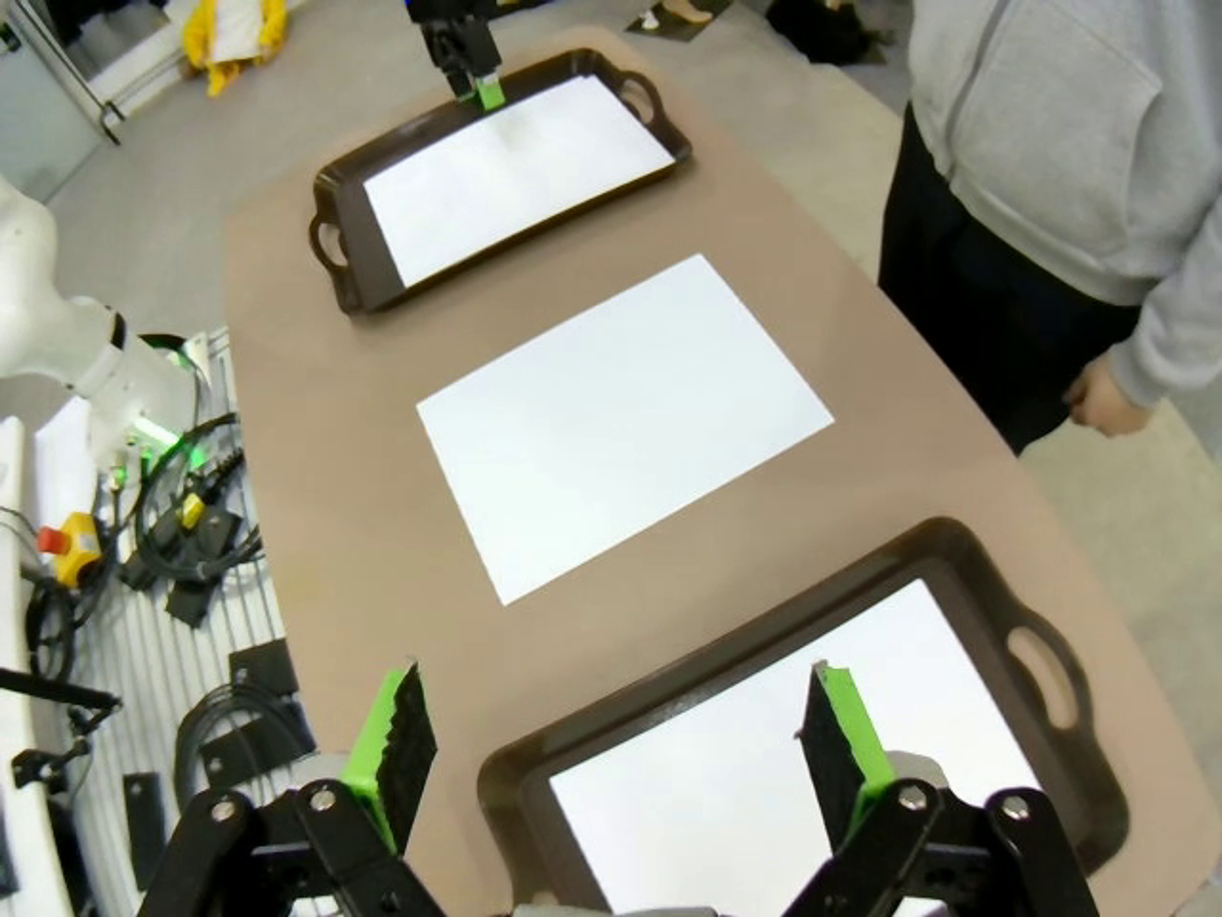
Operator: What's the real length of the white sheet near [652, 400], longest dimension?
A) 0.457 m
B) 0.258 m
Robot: B
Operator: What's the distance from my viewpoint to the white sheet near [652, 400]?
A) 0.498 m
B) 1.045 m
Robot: A
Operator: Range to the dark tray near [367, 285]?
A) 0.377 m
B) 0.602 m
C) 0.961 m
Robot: B
